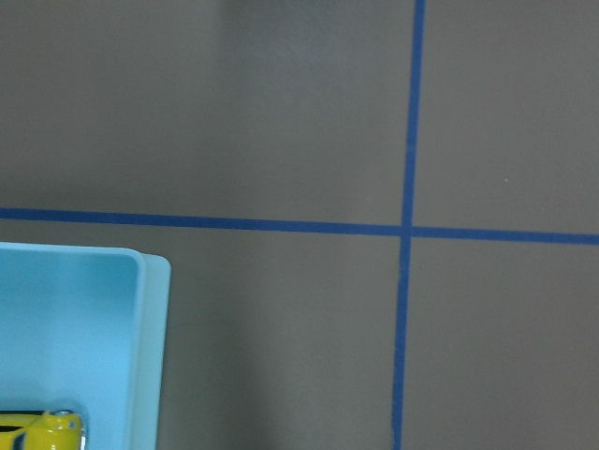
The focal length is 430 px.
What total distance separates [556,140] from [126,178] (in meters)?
0.394

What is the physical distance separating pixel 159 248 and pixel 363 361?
0.690 feet

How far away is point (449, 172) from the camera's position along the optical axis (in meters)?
0.394

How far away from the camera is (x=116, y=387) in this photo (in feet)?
1.213

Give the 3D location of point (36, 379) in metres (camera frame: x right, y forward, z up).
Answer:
(-0.226, 0.369, -0.134)

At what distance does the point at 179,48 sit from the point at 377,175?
214 millimetres

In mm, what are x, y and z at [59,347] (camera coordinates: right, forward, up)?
(-207, 371, -107)

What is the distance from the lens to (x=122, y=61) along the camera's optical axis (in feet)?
1.283

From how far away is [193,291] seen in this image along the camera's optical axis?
38.8 centimetres

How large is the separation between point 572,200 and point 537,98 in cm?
9.8

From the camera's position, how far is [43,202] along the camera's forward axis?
38.9cm

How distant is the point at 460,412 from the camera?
0.393m

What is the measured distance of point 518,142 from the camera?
1.299 feet

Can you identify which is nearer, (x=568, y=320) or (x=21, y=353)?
(x=21, y=353)

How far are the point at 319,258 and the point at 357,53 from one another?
0.189 m

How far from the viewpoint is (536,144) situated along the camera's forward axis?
39.6 centimetres

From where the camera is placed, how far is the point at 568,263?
39.6 cm

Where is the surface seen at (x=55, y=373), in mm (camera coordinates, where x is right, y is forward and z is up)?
(-210, 370, -129)

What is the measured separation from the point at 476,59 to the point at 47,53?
391 mm
